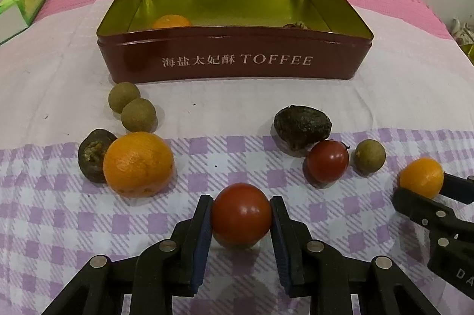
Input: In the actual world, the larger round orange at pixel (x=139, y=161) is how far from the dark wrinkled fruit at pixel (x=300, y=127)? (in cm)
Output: 9.6cm
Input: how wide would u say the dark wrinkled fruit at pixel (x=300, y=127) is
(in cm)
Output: 3.4cm
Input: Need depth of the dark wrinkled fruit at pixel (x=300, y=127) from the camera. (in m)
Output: 0.142m
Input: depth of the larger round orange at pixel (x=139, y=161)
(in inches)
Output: 4.3in
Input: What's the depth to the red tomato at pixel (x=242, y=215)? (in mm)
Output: 101mm
